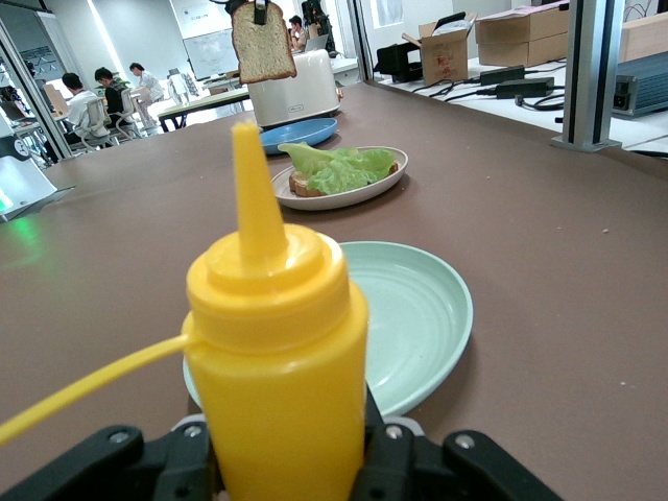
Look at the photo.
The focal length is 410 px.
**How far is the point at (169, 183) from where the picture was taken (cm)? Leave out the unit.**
81.2

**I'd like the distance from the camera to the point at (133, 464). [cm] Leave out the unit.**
10.2

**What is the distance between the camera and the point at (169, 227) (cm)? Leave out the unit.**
58.0

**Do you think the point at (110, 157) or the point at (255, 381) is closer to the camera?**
point at (255, 381)

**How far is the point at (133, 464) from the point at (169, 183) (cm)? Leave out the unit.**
78.9

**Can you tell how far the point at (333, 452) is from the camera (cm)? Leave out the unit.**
9.6

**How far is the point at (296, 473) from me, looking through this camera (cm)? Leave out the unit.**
9.5

